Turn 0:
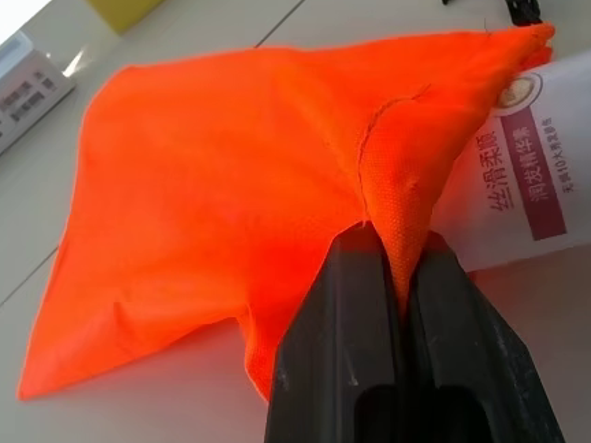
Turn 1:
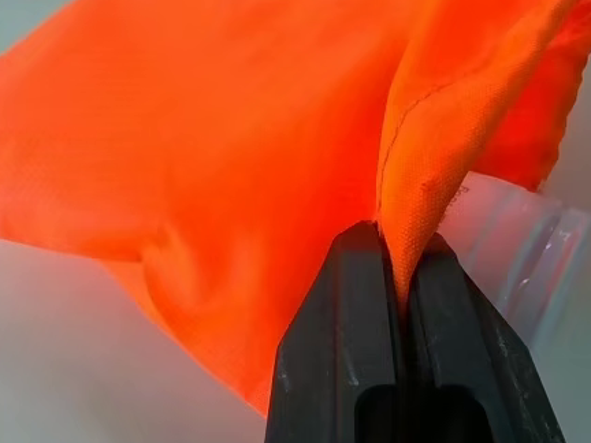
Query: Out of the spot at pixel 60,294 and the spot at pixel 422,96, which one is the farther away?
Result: spot at pixel 60,294
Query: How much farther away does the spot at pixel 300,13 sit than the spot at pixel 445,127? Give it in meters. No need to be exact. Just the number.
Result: 0.08
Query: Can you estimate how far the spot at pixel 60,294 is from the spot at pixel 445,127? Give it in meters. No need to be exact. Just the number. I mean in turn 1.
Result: 0.13
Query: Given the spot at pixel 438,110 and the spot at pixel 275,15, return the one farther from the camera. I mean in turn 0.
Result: spot at pixel 275,15
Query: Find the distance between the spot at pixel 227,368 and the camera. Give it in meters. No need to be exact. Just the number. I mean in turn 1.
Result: 0.11
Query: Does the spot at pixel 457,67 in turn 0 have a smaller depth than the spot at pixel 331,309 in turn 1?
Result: No.
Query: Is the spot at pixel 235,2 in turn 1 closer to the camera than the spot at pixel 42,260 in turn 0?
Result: Yes.
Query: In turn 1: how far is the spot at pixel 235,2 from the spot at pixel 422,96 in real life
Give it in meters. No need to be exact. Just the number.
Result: 0.11
